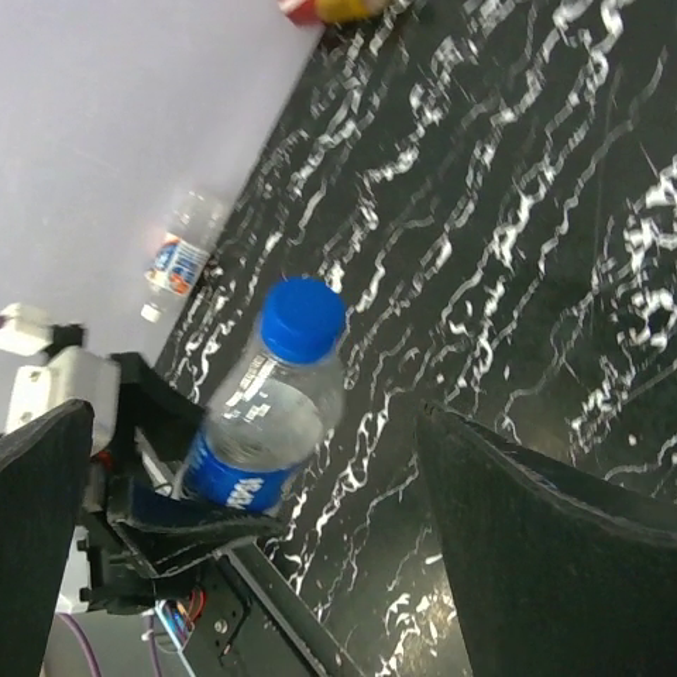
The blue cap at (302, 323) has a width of 3.0cm.
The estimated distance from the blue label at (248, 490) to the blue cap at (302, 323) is 12.1cm.
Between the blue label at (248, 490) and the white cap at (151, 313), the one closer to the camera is the blue label.
